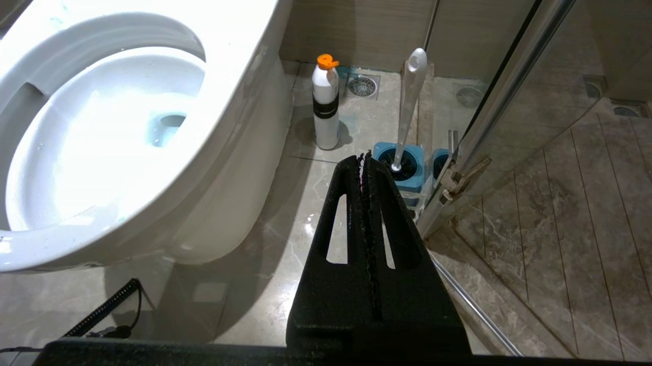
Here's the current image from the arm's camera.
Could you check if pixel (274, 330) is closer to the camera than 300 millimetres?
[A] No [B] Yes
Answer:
A
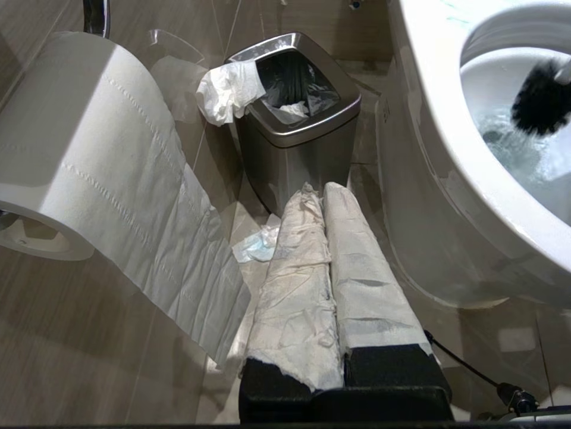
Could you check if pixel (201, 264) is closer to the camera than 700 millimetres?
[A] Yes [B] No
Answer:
A
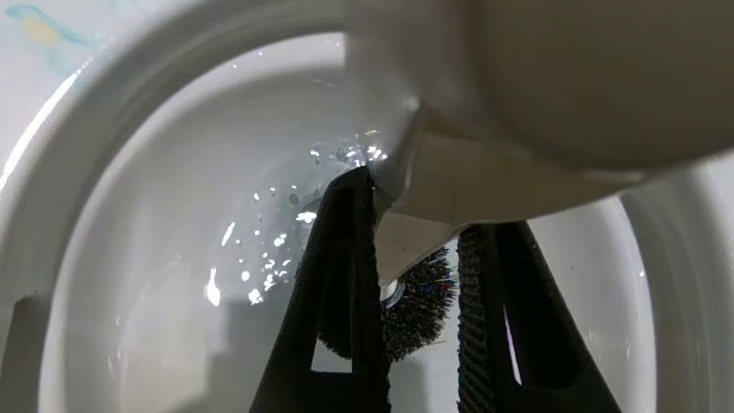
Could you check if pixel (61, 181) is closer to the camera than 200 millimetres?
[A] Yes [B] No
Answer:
B
